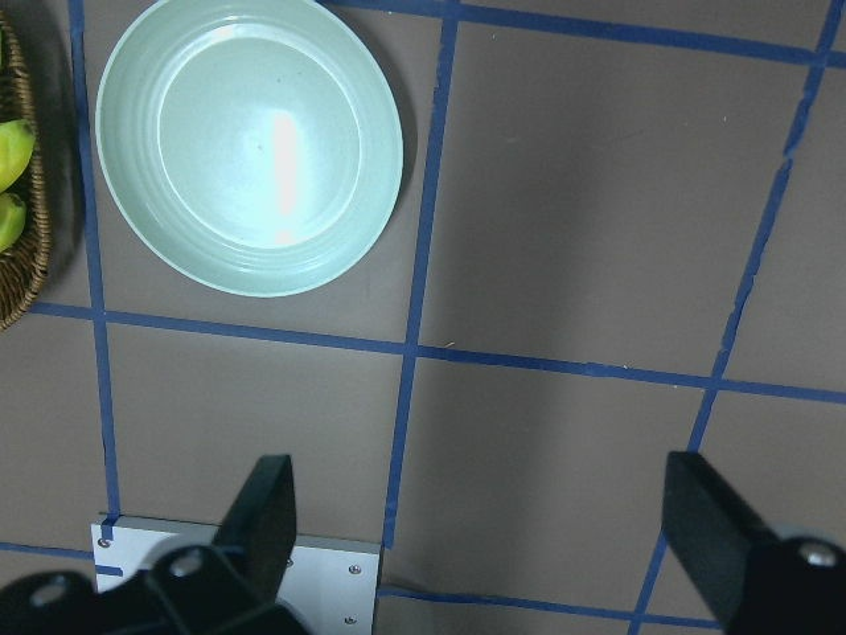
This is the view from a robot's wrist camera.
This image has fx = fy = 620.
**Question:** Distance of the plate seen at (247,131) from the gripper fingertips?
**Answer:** My estimate: 0.327 m.

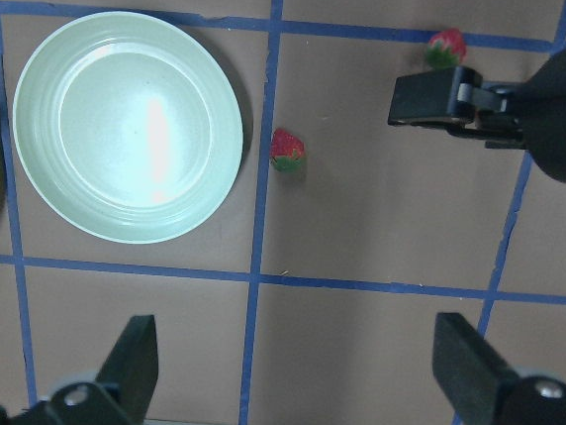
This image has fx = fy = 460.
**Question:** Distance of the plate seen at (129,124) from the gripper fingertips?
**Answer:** My estimate: 0.305 m.

